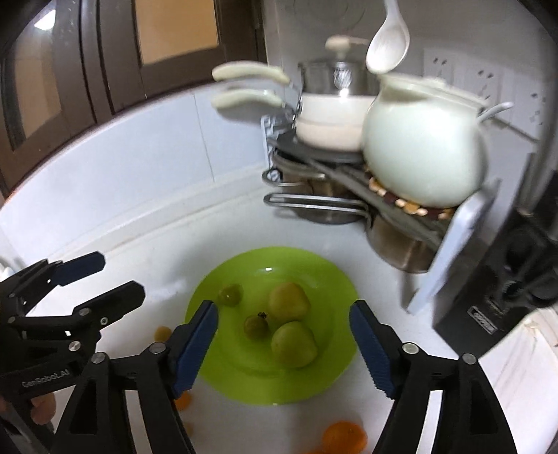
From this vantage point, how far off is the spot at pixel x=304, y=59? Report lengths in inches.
About 14.5 in from the camera.

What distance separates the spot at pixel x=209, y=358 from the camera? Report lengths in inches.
That's 8.5 in.

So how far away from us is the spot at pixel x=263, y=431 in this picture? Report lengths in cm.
Its depth is about 15.7 cm.

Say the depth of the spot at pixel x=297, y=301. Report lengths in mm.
It's roughly 231 mm from the lens.

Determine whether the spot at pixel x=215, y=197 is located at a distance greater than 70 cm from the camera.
no

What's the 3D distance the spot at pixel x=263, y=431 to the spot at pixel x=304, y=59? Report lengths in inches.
Approximately 23.6 in.

